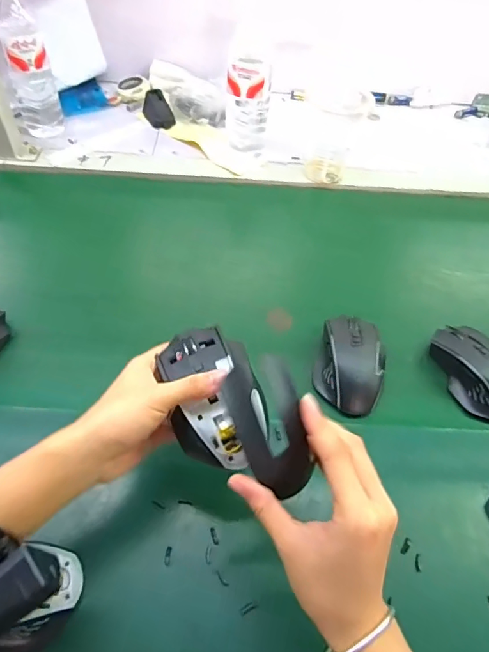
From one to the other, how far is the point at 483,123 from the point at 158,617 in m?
0.941

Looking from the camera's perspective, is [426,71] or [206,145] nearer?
[206,145]

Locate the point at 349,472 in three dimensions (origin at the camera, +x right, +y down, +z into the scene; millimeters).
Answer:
(64, 90, 280)

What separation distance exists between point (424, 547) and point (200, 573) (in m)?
0.192

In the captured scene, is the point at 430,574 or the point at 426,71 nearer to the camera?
the point at 430,574

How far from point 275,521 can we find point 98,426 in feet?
0.437

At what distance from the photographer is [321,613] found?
0.928 feet

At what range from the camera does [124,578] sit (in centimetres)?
37.2

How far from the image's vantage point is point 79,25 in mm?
762

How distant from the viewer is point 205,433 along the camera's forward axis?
33.6 cm

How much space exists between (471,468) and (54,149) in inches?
28.70

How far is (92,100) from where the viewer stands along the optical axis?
0.818 m

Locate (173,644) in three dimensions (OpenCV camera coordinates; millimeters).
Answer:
(-56, 249, 356)

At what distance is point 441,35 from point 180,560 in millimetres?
945

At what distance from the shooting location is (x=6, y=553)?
0.288 m

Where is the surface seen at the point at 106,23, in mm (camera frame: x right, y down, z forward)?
(-243, -530, 777)

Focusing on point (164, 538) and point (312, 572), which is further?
point (164, 538)

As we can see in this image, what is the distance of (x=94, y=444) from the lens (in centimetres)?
30.5

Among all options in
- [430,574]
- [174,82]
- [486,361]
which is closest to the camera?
[430,574]

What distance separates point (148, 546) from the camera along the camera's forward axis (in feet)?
1.261

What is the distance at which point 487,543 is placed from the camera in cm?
40.3

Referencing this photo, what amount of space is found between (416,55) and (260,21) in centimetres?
29.9

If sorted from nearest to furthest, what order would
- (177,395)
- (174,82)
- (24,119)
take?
(177,395) < (24,119) < (174,82)
